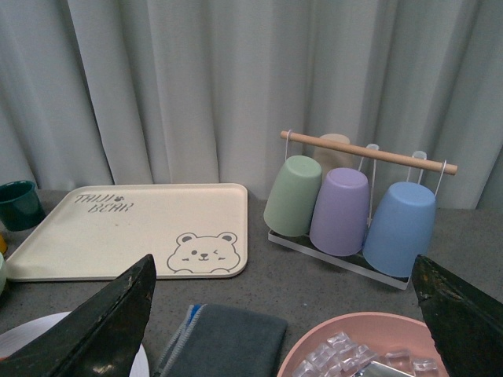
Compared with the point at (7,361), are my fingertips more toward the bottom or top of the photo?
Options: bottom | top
top
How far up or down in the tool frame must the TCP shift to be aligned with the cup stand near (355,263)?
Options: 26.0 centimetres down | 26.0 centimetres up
26.0 centimetres down
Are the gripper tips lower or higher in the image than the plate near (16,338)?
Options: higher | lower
higher
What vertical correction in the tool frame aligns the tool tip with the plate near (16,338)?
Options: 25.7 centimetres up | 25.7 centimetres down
25.7 centimetres down
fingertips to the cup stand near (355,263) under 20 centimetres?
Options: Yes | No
No
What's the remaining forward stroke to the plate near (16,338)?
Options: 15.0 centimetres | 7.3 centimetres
15.0 centimetres
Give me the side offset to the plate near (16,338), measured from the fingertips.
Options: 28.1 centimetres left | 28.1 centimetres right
28.1 centimetres left
